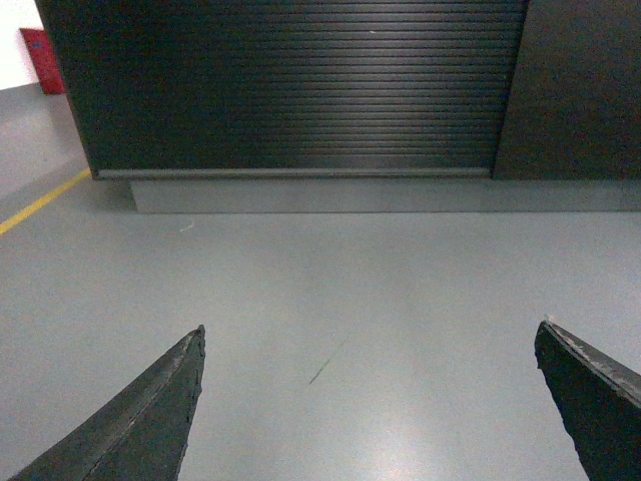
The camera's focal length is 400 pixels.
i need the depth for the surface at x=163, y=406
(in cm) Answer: 7.8
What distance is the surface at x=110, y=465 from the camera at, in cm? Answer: 6.4
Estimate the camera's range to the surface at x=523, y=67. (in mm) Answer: 1179
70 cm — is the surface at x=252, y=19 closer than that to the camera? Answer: No.
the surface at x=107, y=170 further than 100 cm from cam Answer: Yes.
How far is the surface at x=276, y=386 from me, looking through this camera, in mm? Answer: 802
